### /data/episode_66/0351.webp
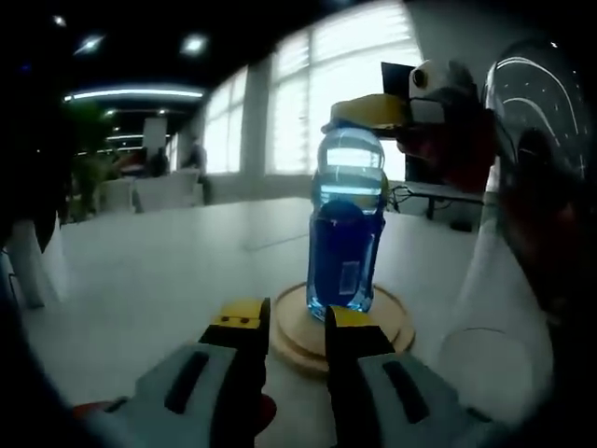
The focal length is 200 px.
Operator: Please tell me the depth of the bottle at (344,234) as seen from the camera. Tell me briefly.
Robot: 15.2 cm.
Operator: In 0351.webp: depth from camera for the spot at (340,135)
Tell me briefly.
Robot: Estimated at 14.3 cm.
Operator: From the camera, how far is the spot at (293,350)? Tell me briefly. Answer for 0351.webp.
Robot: Roughly 14.7 cm from the viewpoint.
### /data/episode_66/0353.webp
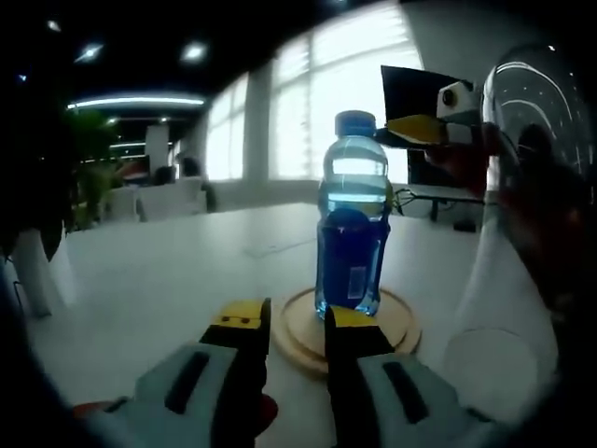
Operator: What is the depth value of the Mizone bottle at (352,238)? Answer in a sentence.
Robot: The camera is 15.6 cm from the Mizone bottle at (352,238).
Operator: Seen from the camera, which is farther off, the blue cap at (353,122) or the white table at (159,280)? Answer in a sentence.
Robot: It would be the white table.
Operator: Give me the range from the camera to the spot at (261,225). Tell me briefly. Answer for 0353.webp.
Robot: Depth: 75.6 cm.
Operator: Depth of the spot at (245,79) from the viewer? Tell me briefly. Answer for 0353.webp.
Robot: Roughly 245.4 cm.
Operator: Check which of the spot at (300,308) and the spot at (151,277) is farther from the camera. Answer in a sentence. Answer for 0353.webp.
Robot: The spot at (151,277) is deeper.
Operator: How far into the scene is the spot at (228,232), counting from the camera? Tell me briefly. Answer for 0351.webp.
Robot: Close to 54.6 cm.
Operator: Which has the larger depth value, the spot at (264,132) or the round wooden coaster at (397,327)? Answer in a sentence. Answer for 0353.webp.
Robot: My answer is the spot at (264,132).
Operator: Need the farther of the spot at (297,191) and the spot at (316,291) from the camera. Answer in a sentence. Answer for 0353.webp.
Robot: It's the spot at (297,191).
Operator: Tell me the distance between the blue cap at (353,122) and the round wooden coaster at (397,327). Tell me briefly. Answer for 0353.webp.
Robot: Somewhere around 21.4 cm.
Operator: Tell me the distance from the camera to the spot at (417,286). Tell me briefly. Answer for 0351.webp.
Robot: Looks like 27.0 cm.
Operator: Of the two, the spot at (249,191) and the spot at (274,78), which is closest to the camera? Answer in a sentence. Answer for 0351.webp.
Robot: The spot at (274,78) is nearer the lens.
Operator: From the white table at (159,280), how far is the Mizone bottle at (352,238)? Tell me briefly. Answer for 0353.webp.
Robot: Looks like 34.4 cm.
